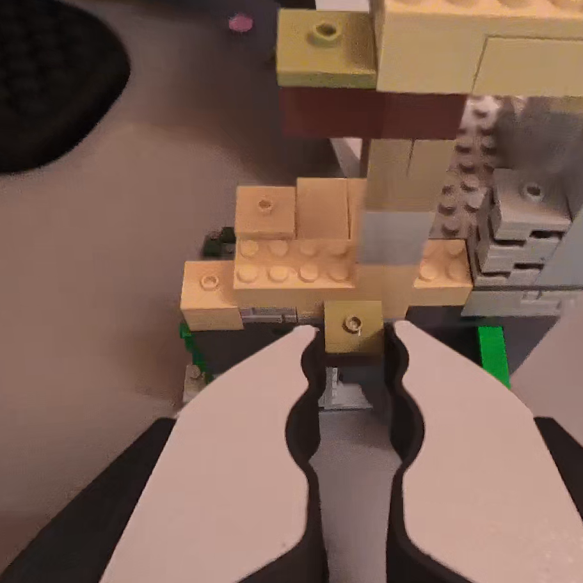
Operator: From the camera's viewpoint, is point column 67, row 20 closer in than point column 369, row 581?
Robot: no
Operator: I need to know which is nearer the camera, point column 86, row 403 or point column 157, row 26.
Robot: point column 86, row 403
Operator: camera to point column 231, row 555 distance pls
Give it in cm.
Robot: approximately 7 centimetres
